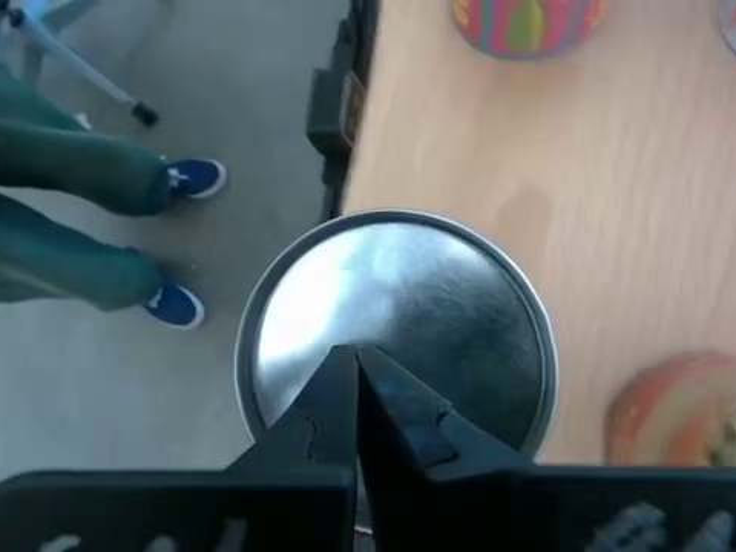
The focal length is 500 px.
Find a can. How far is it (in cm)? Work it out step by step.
Pixel: (520, 29)
Edge pixels: (460, 29), (592, 29)
Apparent size = 592 - 460 = 132 px
Actual size ≈ 4.7 cm
Depth = focal length * actual size / apparent size = 500 * 4.7 / 132 = 17.8 cm
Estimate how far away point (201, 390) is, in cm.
126.9
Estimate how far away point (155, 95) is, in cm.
143.4
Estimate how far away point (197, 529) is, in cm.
3.6
